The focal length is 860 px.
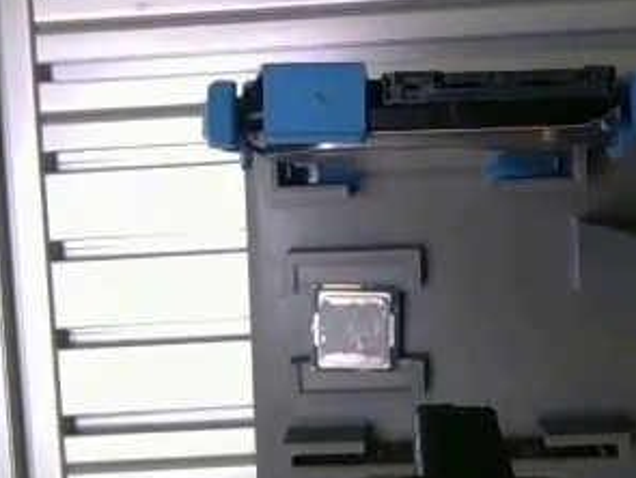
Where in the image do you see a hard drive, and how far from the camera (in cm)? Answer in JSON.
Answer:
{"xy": [436, 102], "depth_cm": 21.8}

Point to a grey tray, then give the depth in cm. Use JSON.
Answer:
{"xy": [524, 321], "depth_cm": 36.5}

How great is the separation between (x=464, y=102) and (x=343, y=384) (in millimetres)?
181

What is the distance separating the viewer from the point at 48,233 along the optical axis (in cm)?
39.2

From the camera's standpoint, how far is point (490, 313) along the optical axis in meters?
0.366

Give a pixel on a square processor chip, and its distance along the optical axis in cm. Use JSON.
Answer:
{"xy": [352, 326], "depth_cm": 36.2}

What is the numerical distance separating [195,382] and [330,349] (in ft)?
0.223

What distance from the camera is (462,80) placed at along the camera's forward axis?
0.217m

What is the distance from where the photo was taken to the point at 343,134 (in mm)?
215

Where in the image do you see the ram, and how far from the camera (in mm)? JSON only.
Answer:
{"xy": [589, 436], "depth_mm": 347}

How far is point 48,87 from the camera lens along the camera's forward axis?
386 mm

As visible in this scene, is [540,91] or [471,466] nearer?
[471,466]

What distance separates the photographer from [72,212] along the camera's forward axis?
0.389 metres

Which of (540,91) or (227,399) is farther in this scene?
(227,399)

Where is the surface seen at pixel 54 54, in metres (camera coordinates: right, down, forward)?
(-0.116, -0.082, 0.384)

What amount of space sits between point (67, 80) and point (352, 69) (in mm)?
209

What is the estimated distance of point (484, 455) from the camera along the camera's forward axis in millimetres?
141

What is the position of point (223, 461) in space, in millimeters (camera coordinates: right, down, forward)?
(-42, 100, 392)

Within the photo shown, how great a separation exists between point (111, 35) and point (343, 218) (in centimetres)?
13.1

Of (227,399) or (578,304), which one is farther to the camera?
(227,399)

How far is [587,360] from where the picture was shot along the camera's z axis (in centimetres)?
36.4
